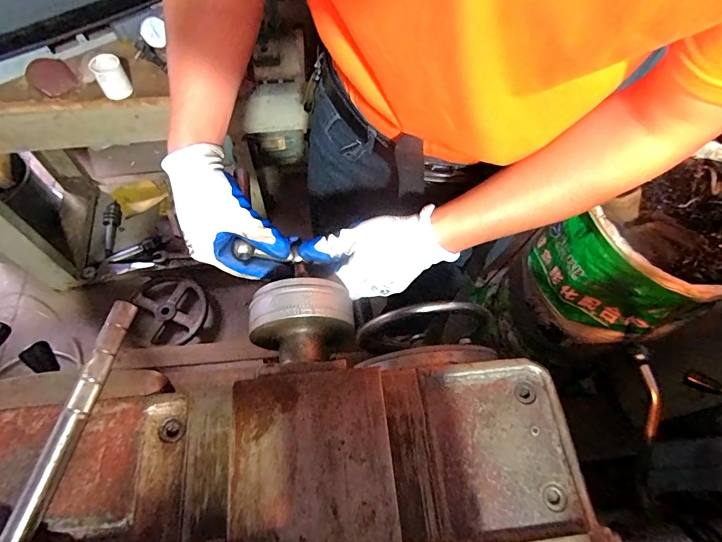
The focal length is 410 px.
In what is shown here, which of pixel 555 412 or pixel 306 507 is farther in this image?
pixel 555 412

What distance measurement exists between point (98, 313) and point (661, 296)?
158.8 cm

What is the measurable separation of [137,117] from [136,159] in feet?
3.04

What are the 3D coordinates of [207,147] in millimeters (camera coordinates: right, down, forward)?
(-145, -116, 390)

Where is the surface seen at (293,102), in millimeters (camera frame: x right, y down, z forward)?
(-151, -377, 924)

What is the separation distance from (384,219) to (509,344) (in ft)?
3.08

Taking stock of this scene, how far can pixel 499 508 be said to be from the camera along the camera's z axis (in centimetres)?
33.6

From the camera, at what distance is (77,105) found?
2.751ft

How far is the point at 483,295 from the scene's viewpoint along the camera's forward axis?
135.5cm

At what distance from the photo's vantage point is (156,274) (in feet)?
4.64

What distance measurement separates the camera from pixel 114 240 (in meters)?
1.48

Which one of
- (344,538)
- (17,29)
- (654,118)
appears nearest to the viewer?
(344,538)

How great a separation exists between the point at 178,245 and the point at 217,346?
435mm

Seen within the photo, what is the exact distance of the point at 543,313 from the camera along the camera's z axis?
3.358ft

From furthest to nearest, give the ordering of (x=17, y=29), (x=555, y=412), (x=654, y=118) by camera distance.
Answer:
(x=17, y=29) → (x=555, y=412) → (x=654, y=118)

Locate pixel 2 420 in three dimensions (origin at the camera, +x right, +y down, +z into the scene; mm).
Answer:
(-298, 124, 344)

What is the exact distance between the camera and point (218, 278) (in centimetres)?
144.8

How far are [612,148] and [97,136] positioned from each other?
984 mm

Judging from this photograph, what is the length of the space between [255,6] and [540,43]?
265 millimetres

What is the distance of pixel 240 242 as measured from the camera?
0.40 metres

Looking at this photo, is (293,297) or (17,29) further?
(17,29)

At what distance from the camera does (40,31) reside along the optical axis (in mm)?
817

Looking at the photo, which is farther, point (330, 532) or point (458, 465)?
point (458, 465)
